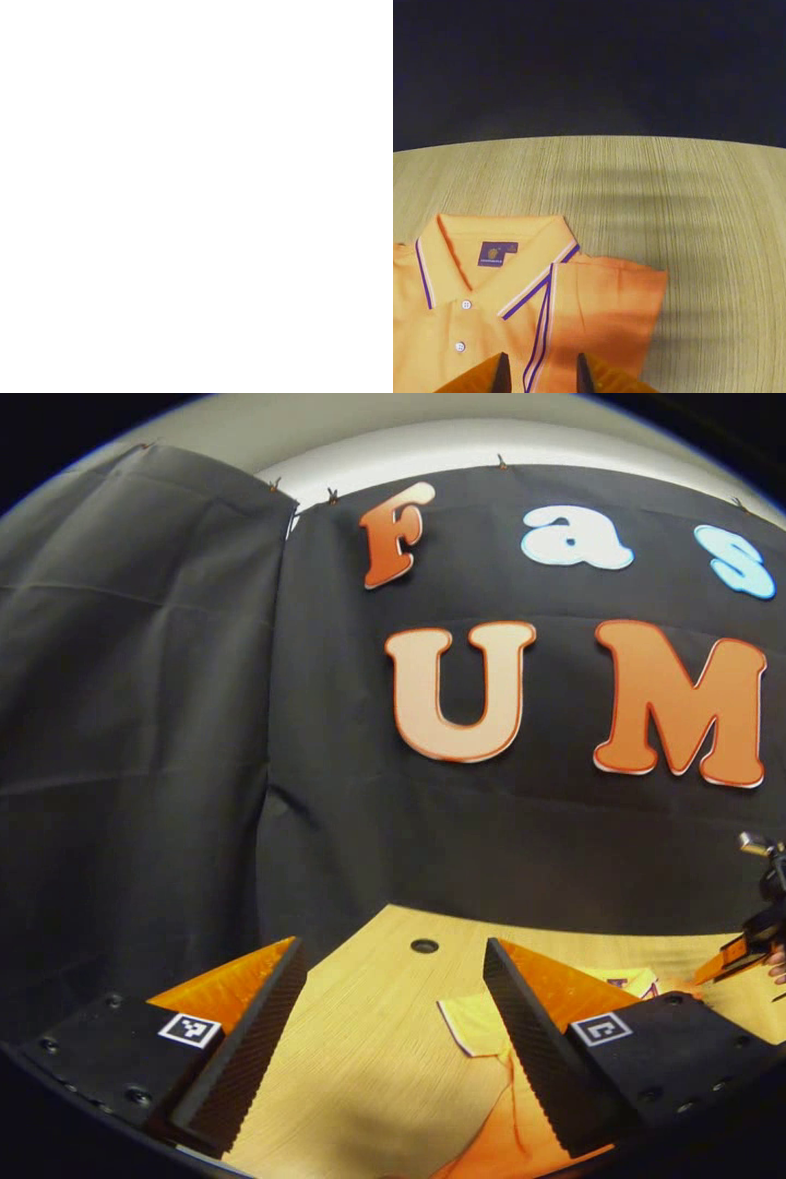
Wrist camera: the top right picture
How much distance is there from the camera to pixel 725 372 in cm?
18.2

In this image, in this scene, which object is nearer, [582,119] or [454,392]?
[454,392]

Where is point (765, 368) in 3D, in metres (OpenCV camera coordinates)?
(0.164, 0.155, 0.177)

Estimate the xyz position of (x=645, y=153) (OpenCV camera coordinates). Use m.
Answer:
(0.071, -0.062, 0.359)

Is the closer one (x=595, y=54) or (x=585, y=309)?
(x=585, y=309)

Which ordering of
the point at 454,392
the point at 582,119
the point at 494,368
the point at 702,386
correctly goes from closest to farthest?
the point at 454,392
the point at 494,368
the point at 702,386
the point at 582,119

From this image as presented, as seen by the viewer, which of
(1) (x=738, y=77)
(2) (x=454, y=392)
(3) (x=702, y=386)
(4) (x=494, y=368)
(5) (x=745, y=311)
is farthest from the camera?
(1) (x=738, y=77)

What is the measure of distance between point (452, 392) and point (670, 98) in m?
0.351

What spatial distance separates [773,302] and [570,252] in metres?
0.204

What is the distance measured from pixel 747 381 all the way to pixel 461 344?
0.827ft

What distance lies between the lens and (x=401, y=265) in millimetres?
251

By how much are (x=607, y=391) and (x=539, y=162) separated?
1.000 feet

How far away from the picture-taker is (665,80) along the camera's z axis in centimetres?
29.1

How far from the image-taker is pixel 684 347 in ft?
0.664

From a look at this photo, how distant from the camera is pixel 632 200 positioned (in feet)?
1.019

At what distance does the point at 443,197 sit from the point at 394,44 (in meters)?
0.230

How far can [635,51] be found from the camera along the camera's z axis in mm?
261

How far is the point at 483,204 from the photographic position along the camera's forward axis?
12.51 inches

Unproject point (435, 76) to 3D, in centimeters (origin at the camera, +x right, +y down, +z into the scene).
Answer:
(-17.2, -17.2, 28.9)

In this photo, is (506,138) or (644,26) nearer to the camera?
(644,26)

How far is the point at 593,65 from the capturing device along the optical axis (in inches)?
11.08

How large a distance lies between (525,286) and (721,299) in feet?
0.578

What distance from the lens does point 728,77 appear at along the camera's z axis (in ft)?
0.887
